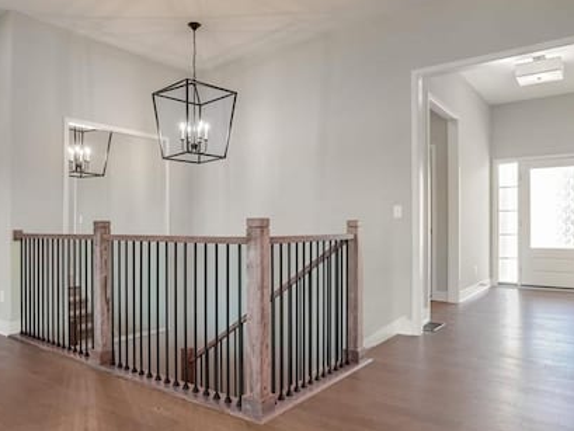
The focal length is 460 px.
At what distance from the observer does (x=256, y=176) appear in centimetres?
569

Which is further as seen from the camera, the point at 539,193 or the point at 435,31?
the point at 539,193

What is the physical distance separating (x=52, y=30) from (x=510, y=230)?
24.2ft

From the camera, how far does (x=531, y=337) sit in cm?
430

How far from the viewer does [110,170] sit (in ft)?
17.0

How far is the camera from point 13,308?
4222 mm

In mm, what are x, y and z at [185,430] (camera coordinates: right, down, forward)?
(-519, 1096, 2284)

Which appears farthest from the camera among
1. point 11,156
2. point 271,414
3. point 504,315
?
point 504,315

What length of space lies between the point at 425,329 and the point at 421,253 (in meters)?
0.76

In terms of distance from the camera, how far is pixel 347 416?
8.26ft

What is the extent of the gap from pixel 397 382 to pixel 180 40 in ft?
13.6

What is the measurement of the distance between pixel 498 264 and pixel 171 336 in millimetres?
5630

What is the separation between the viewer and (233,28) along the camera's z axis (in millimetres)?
4817

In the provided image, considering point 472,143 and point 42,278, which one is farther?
point 472,143

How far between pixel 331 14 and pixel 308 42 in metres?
0.68

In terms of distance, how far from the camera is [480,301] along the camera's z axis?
6.35 m

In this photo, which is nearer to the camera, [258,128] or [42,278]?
[42,278]

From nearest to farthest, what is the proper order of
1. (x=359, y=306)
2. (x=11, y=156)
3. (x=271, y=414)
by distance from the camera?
(x=271, y=414)
(x=359, y=306)
(x=11, y=156)

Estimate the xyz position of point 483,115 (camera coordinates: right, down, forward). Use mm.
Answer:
(3167, -1618, 7688)

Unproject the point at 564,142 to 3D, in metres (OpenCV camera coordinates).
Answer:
(4.30, -1.14, 7.46)

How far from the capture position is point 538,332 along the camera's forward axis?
4.53 metres

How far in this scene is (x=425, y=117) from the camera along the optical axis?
186 inches

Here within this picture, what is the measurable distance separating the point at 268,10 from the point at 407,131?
5.82 feet
